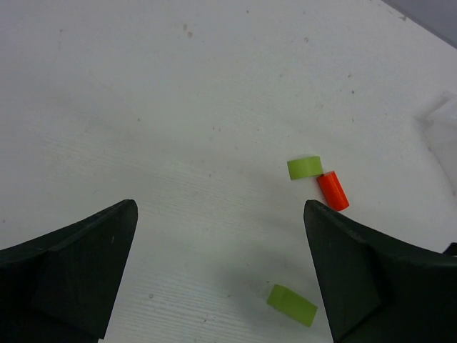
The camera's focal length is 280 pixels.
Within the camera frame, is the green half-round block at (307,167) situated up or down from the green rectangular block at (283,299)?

Up.

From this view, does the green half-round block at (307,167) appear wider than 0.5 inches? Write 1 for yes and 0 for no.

1

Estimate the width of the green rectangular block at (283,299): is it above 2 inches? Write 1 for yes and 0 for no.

0

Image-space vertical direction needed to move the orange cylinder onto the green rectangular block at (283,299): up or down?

Down.

